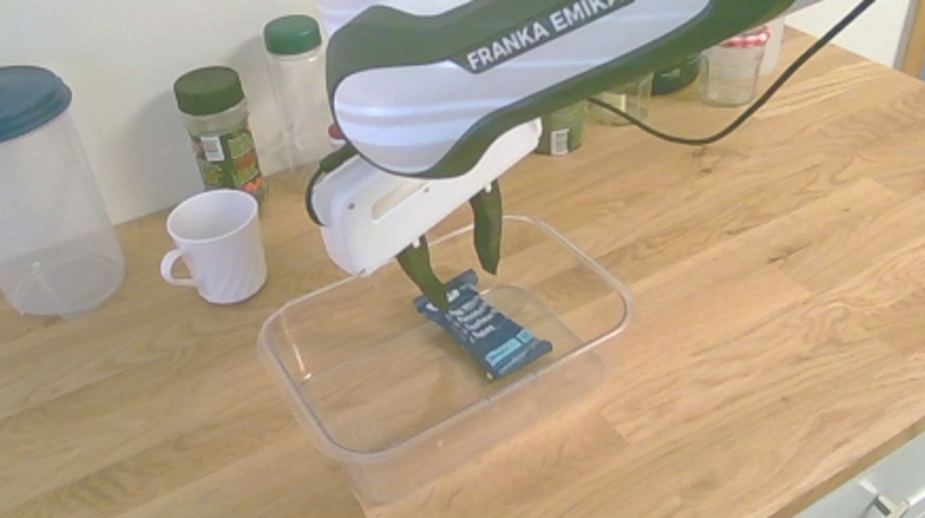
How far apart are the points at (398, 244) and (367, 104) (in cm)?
21.1
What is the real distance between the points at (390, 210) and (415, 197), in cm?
2.3
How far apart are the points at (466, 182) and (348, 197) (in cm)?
10.8
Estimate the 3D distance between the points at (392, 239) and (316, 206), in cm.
6.7
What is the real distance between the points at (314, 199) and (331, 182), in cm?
1.6
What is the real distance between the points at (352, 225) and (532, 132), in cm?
17.4
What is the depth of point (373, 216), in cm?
58.9
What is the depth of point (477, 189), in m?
0.647
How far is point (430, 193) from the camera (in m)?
0.614
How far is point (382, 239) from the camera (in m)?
0.600
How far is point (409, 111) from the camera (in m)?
0.406
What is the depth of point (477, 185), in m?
0.644
